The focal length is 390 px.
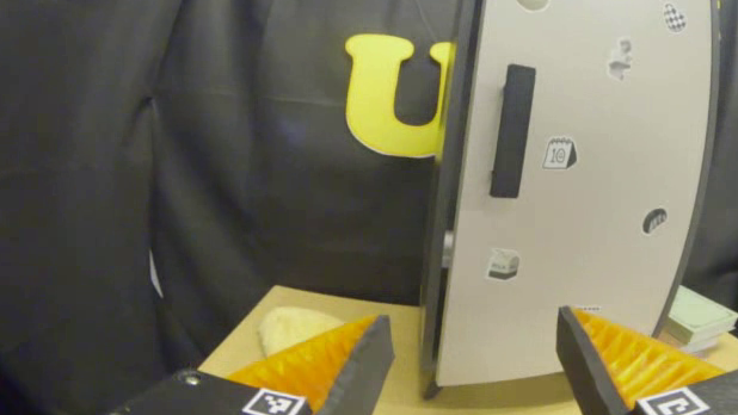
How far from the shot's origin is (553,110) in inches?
14.78

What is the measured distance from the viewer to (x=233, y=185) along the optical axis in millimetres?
957

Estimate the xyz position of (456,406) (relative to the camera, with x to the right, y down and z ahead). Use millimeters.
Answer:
(126, 437, 623)

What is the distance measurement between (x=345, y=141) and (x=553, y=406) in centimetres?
79.3

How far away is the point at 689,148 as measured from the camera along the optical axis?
0.385m

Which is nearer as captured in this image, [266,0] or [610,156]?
[610,156]

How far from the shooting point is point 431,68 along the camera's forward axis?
838mm

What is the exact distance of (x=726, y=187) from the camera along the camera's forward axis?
2.575ft

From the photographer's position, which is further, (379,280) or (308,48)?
(379,280)

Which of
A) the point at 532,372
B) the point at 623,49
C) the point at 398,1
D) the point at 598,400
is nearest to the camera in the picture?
the point at 598,400

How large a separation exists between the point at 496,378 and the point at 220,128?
2.820 feet

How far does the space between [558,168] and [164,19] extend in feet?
3.316

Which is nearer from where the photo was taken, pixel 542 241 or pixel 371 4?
pixel 542 241

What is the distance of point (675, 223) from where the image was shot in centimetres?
42.1

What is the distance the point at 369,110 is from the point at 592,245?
0.616 meters

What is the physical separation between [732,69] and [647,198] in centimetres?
85.8

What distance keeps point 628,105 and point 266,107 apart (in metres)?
0.797

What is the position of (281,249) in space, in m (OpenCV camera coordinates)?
(-0.237, 0.134, 1.004)

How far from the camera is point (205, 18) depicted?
855mm

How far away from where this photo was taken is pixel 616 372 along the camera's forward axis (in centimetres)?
9.0

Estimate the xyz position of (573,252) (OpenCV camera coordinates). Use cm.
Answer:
(25.1, 7.5, 43.1)

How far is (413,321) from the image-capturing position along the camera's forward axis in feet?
3.078

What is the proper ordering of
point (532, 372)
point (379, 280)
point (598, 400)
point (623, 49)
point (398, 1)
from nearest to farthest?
1. point (598, 400)
2. point (623, 49)
3. point (532, 372)
4. point (398, 1)
5. point (379, 280)
